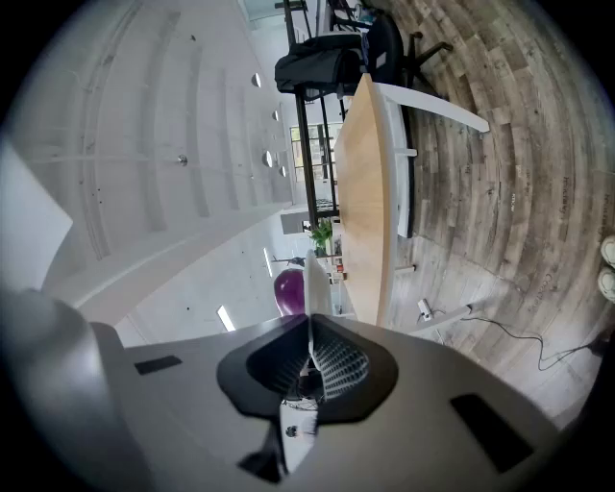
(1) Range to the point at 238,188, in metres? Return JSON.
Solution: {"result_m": 4.62}
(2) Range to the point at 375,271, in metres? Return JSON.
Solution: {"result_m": 0.53}
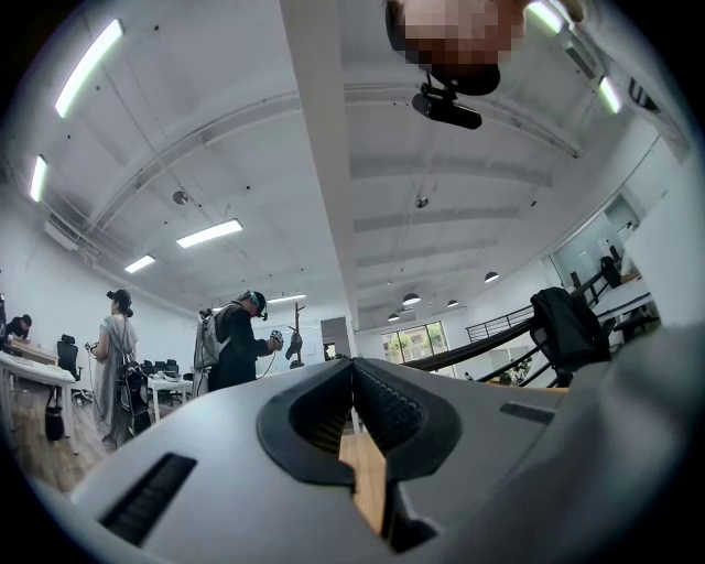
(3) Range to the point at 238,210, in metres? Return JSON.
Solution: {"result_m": 2.47}
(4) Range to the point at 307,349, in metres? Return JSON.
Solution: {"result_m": 5.18}
